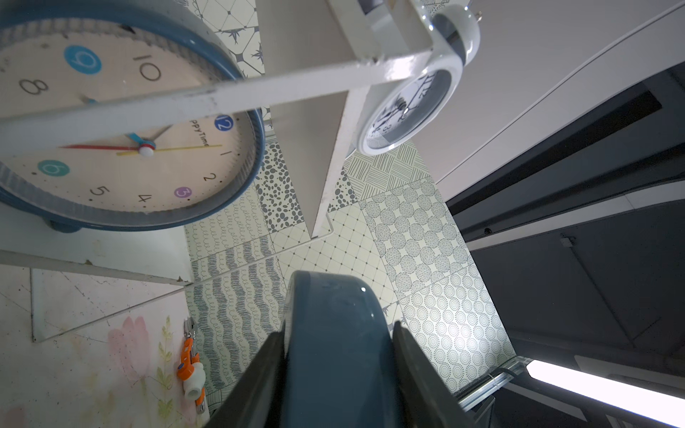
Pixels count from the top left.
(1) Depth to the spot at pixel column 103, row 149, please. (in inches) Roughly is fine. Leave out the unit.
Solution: 5
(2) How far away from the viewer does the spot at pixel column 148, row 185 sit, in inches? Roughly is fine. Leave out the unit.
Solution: 6
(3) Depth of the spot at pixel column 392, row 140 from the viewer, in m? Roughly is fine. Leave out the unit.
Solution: 0.19
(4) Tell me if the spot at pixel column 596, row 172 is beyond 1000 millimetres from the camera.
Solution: Yes
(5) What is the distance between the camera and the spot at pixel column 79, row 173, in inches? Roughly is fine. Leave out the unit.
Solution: 5
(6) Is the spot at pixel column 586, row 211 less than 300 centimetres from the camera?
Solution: Yes
